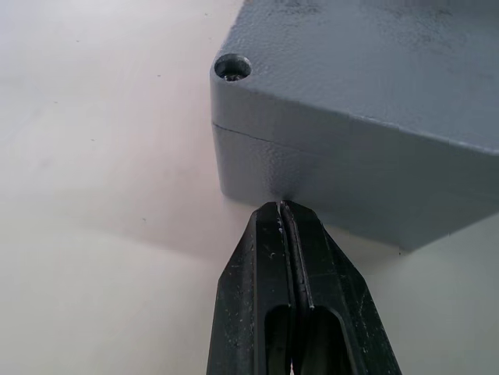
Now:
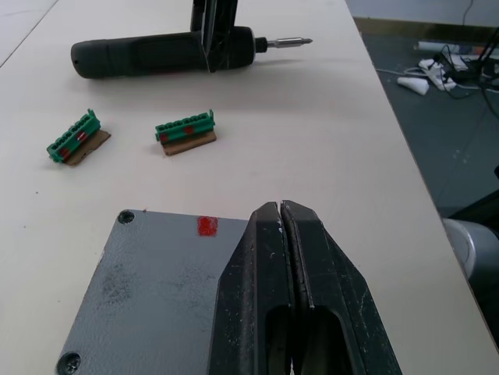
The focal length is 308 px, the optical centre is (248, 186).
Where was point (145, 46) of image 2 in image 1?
out of view
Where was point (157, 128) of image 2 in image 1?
out of view
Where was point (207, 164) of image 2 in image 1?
out of view
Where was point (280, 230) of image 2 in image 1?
on the gripper
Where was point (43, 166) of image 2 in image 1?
out of view
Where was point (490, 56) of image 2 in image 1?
out of view
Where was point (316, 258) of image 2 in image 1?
on the gripper
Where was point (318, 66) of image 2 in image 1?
out of view
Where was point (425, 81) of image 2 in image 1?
out of view
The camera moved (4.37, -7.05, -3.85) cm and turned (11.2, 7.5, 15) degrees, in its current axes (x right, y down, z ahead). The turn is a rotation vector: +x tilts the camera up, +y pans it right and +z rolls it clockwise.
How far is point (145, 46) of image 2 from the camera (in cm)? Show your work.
In image 1: out of view, so can't triangulate
Estimated depth: about 26.3 cm
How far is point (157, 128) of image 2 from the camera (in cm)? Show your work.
In image 1: out of view, so can't triangulate
Estimated depth: about 22.1 cm
